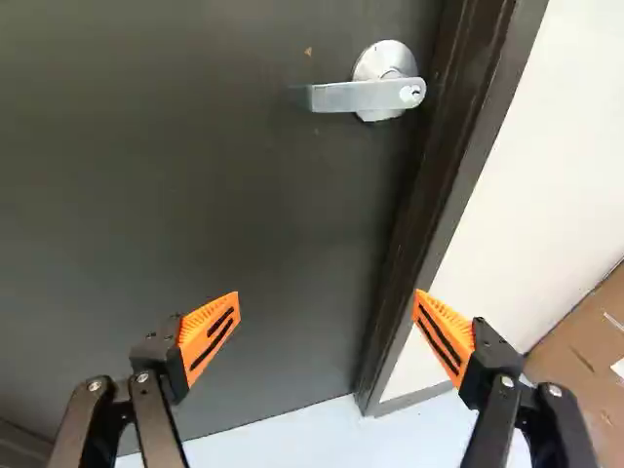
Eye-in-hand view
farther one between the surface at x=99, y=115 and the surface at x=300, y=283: the surface at x=300, y=283
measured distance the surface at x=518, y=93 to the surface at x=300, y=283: 40.9 centimetres
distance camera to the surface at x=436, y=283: 44.2 centimetres
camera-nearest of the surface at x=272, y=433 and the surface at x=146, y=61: the surface at x=146, y=61
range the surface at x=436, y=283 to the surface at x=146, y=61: 51.3 centimetres
